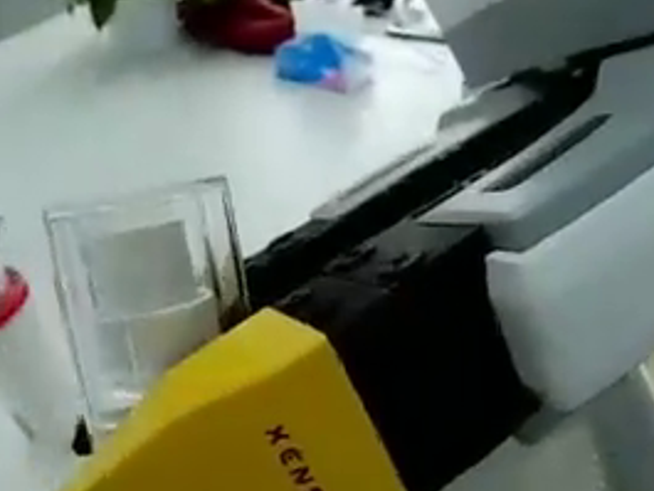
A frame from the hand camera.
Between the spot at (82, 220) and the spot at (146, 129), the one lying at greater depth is the spot at (146, 129).
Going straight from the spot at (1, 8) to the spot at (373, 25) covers 2329mm.
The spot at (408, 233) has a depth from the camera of 65mm.
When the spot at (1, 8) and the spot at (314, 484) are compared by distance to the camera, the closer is the spot at (314, 484).
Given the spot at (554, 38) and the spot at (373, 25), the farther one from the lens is the spot at (373, 25).
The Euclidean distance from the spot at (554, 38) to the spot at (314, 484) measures 97mm.
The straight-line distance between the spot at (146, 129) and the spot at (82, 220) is 644mm.
